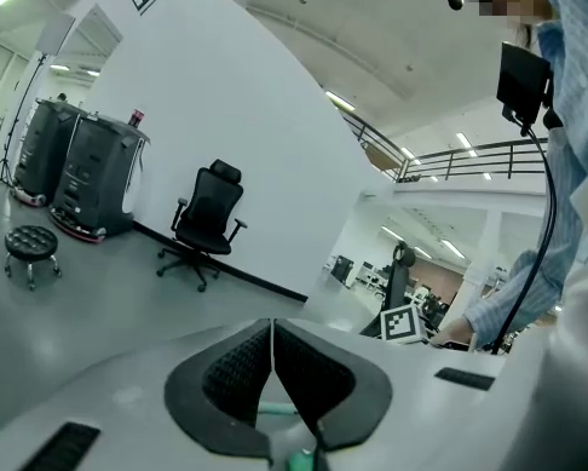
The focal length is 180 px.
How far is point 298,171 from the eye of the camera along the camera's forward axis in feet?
6.898

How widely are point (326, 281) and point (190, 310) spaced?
11.857 ft

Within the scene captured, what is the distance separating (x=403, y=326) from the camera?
26.8cm

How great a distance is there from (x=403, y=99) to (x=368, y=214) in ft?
12.539

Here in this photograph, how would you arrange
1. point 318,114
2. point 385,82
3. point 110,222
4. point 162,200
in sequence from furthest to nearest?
point 385,82 → point 318,114 → point 162,200 → point 110,222

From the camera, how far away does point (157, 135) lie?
1526 mm

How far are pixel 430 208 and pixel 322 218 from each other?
282.5 centimetres

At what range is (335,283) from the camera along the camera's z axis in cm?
467.4

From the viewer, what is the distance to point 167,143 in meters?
1.590

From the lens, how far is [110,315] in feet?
2.262

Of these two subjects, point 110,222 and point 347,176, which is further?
point 347,176

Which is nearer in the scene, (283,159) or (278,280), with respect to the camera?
(283,159)

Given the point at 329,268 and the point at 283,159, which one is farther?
the point at 329,268

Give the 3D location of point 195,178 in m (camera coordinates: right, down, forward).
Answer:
(-1.085, -0.640, 1.788)

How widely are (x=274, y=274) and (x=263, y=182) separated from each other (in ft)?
3.776

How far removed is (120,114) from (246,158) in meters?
1.636

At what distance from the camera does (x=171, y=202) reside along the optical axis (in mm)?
1766

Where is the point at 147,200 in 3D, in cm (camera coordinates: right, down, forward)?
(-167.3, -40.5, 167.1)

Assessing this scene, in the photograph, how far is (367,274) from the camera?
6.280m

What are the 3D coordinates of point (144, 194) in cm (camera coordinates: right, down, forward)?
(-169.5, -47.5, 164.5)

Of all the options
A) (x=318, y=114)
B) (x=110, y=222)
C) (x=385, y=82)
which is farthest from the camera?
(x=385, y=82)

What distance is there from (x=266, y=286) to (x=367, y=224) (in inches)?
167.28

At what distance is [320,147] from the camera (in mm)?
2108
